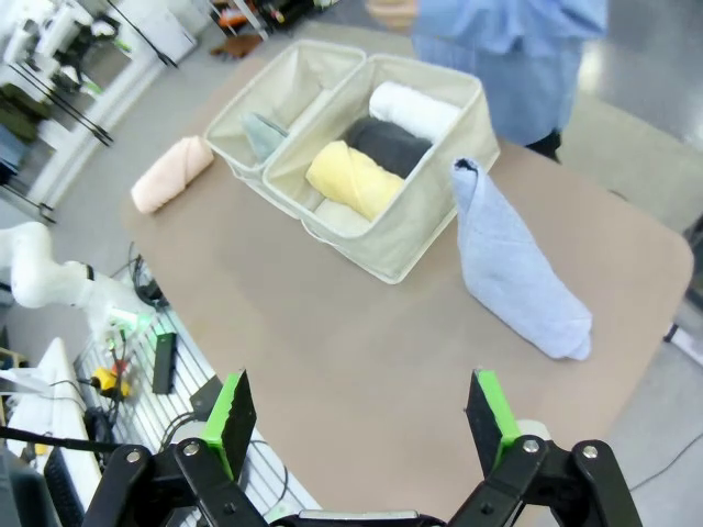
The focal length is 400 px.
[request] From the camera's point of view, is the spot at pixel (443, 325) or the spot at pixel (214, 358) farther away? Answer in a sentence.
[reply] The spot at pixel (214, 358) is farther.
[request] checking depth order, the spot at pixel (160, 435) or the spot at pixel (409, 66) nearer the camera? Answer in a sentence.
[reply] The spot at pixel (409, 66) is the nearer one.
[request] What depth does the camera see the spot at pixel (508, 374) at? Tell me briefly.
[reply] Roughly 45.5 cm from the viewpoint.
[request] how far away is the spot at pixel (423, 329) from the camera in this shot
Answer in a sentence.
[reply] The spot at pixel (423, 329) sits about 52.2 cm away.
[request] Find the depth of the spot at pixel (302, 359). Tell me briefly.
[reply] Roughly 57.6 cm.
